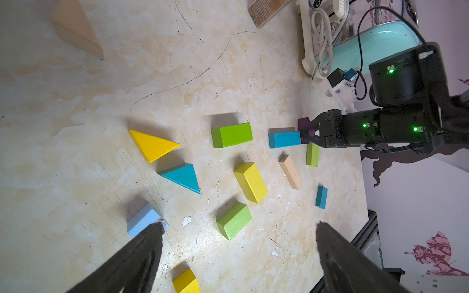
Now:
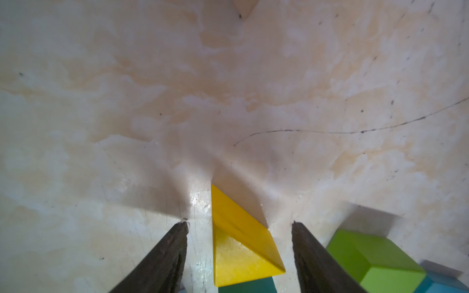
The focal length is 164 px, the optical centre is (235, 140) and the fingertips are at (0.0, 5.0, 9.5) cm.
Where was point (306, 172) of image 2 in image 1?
[174, 109]
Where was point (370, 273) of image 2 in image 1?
[222, 131]
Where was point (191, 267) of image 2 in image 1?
[145, 186]
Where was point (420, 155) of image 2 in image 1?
[221, 82]
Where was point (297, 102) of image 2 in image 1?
[148, 81]
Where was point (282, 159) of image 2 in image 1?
[157, 107]
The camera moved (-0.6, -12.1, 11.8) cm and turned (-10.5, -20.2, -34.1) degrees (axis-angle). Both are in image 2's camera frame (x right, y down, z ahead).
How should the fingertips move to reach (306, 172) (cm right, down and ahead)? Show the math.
Match in image 1: (174, 109)
Lens distortion: small
Corrected for the turn = (174, 109) rotated by (10.5, 20.2, 34.1) degrees = (266, 67)
Shift in y = 67 − 172 = -105 px
Pixels from centre = 67 − 140 = -73 px
Depth = (focal length × move down − pixels from centre × move ahead) / shift = (164 × (-12.1) − (-73) × 11.8) / (-105) = (-1984.4 − (-861.4)) / (-105) = -1123 / (-105) = 10.7 cm
Right of the camera ≈ 4.6 cm
Down from the camera ≈ 1.9 cm
From the fingertips = (right, down, depth) − fingertips = (4.6, 1.9, 10.7) − (0.0, 5.0, 9.5) = (4.6, -3.1, 1.2) cm
Between the fingers? no
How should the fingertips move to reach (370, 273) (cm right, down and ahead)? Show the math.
Match in image 1: (222, 131)
Lens distortion: small
Corrected for the turn = (222, 131) rotated by (10.5, 20.2, 34.1) degrees = (295, 112)
Shift in y = 112 − 273 = -161 px
Pixels from centre = 112 − 140 = -28 px
Depth = (focal length × move down − pixels from centre × move ahead) / shift = (164 × (-12.1) − (-28) × 11.8) / (-161) = (-1984.4 − (-330.4)) / (-161) = -1654 / (-161) = 10.3 cm
Right of the camera ≈ 8.5 cm
Down from the camera ≈ 7.9 cm
From the fingertips = (right, down, depth) − fingertips = (8.5, 7.9, 10.3) − (0.0, 5.0, 9.5) = (8.5, 2.9, 0.8) cm
Between the fingers? no
